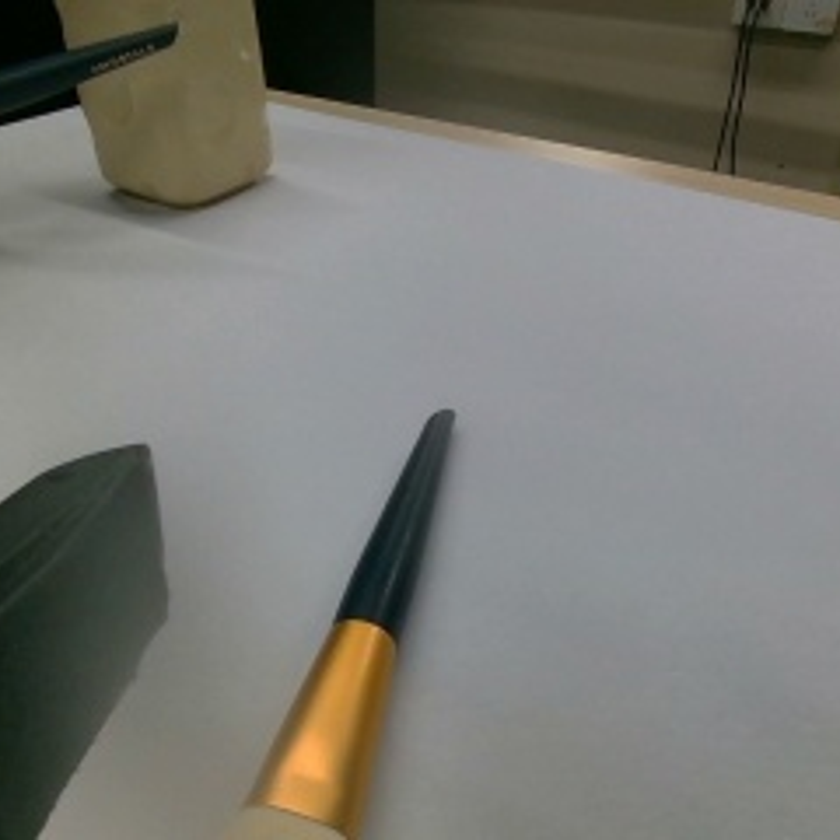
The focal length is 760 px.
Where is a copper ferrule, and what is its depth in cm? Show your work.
Location: (320, 761)
Edge pixels: (293, 707), (379, 737)
Size in the image = √((379 - 293)² + (737 - 707)²) = 91 px
Real size ≈ 2.0 cm
Depth = focal length · real size / size in the image = 760 · 2.0 / 91 = 16.7 cm
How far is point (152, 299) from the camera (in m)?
0.341
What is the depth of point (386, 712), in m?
0.178
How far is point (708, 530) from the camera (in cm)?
22.4
